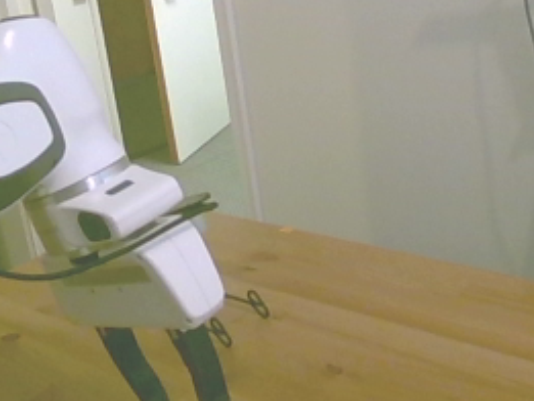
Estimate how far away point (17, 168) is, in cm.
52.9
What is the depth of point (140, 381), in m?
0.680
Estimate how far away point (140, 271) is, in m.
0.591
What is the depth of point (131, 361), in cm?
67.9
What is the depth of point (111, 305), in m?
0.638
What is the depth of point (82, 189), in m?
0.591
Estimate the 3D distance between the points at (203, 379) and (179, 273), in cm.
10.4
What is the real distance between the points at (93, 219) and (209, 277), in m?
0.093
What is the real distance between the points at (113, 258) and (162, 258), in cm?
6.3
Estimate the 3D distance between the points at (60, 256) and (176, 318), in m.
0.143
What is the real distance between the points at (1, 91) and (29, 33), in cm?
6.3
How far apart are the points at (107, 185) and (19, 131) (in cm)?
8.8
